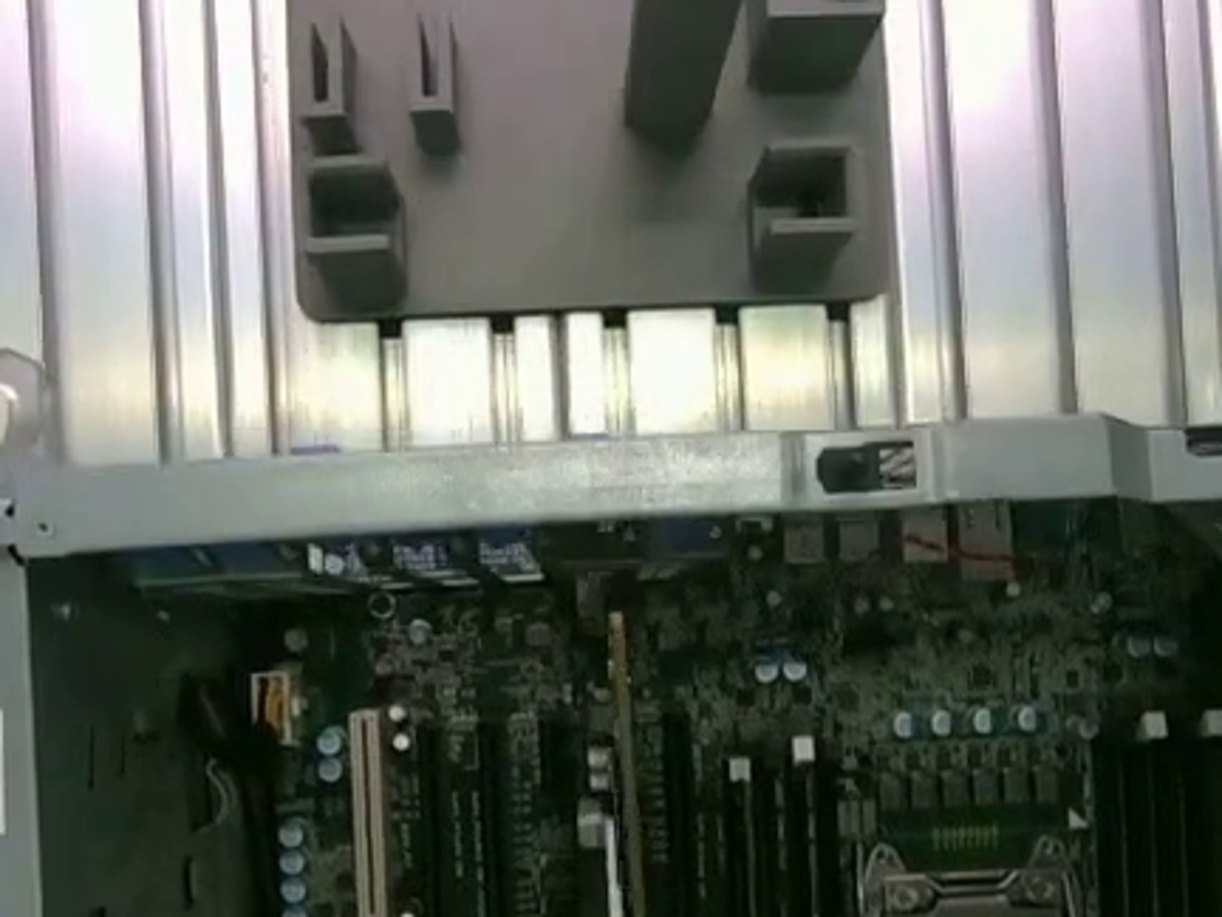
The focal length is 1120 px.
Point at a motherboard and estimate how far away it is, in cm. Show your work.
Position in the image: (878, 703)
Edges: (279, 832), (1108, 828)
Apparent size = √((1108 - 279)² + (832 - 828)²) = 829 px
Actual size ≈ 27.6 cm
Distance from the camera = focal length × actual size / apparent size = 1120 × 27.6 / 829 = 37.3 cm
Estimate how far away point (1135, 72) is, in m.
0.396
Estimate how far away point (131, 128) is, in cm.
39.5
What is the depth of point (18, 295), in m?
0.394
